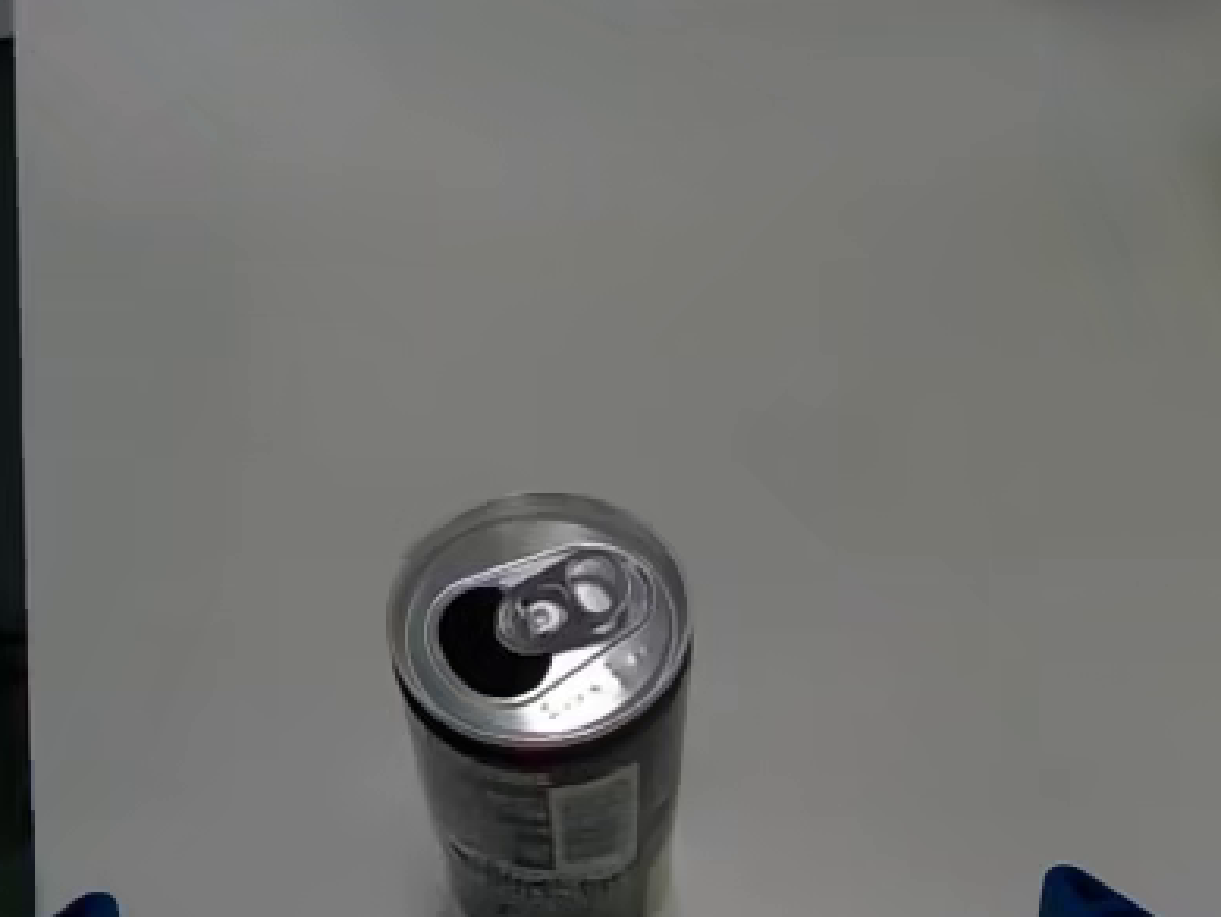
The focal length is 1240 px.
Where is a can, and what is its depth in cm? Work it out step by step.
Position in the image: (541, 689)
Edge pixels: (412, 725), (682, 725)
Size in pixels = 682 − 412 = 270 px
Actual size ≈ 4.6 cm
Depth = focal length × actual size / size in pixels = 1240 × 4.6 / 270 = 21.1 cm
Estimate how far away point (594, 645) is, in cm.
20.5
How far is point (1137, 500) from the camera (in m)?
0.352
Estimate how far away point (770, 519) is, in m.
0.351
